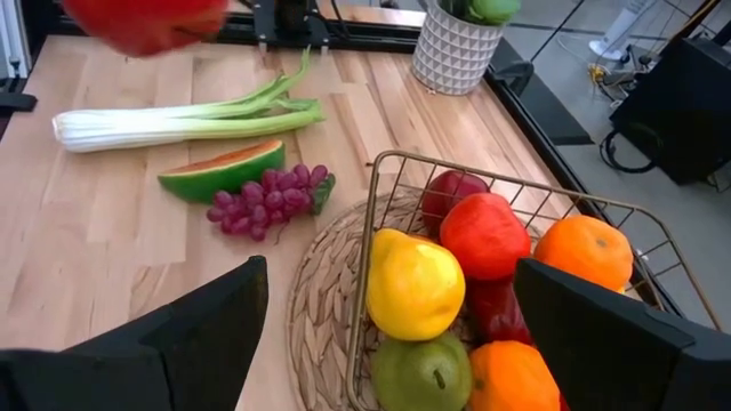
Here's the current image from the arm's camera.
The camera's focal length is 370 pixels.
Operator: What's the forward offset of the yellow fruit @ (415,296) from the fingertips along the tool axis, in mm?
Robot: 118 millimeters
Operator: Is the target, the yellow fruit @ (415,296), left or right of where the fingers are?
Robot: Right
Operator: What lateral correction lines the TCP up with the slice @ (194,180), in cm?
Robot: Left 19 centimeters
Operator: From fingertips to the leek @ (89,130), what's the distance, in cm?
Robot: 43 centimeters
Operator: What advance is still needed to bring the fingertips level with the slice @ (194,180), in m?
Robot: 0.28 meters
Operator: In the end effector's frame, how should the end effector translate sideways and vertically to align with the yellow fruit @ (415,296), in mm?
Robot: Right 25 millimeters; down 88 millimeters
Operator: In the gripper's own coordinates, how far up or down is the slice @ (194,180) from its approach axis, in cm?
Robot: Down 6 centimeters
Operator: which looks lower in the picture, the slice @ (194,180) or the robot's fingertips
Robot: The robot's fingertips
